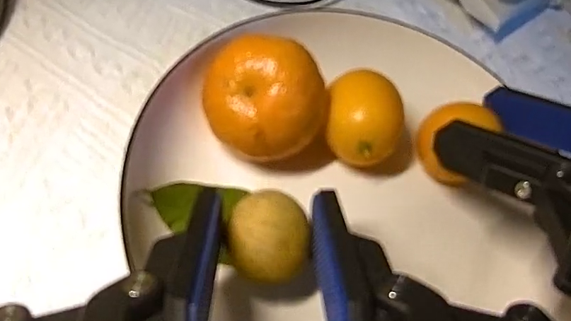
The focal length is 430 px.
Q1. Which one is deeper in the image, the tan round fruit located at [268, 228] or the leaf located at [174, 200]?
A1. The leaf

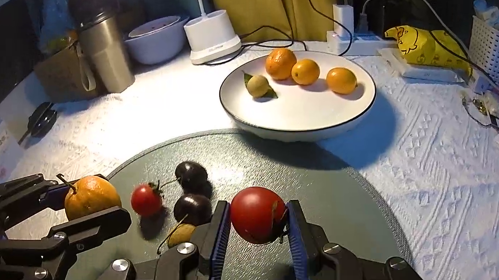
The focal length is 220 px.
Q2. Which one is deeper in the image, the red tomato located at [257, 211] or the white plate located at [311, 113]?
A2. The white plate

